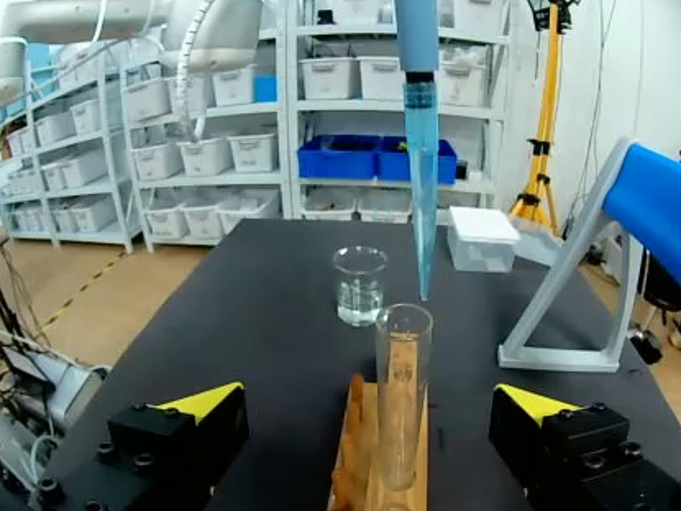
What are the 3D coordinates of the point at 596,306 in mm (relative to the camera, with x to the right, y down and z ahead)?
(400, 78, 432)

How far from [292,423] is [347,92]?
5.740ft

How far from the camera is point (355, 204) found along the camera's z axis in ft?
6.96

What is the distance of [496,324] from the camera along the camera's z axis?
42.0 cm

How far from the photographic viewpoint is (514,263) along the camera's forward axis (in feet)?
1.83

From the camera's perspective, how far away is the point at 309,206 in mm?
2128

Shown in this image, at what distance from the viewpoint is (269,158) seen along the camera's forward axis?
1957 mm

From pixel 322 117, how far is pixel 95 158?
1.99 metres

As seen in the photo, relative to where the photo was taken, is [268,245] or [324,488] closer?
[324,488]

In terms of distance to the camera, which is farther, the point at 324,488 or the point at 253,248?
the point at 253,248

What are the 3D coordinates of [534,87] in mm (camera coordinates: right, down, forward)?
(1259, -1138, 1853)

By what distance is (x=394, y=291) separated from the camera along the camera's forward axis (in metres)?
0.50

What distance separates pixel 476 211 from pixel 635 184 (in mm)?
404

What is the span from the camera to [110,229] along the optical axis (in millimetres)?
2472

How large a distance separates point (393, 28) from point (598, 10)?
1604 millimetres

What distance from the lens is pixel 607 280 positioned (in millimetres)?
1844

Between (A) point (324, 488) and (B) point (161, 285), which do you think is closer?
(A) point (324, 488)

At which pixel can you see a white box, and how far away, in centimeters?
(483, 235), 51.4 centimeters

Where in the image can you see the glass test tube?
(401, 385)
